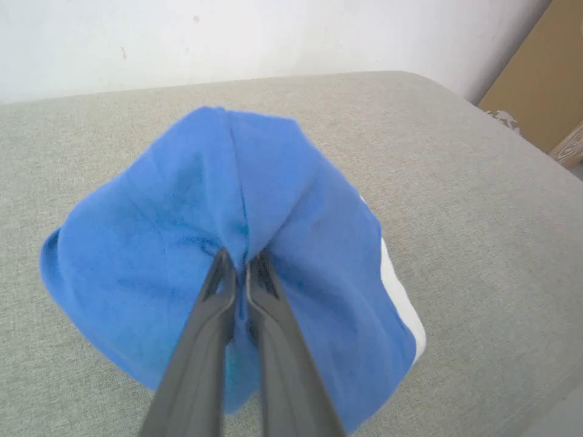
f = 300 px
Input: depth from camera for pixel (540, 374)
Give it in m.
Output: Approx. 0.248 meters
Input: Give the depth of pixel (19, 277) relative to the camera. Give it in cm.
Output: Approx. 17.6 centimeters
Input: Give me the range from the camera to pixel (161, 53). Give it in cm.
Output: Approx. 48.9 centimeters
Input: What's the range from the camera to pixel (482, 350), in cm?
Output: Approx. 24.5 centimeters
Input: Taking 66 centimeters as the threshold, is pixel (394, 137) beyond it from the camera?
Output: Nope
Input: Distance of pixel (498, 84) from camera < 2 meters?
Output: Yep
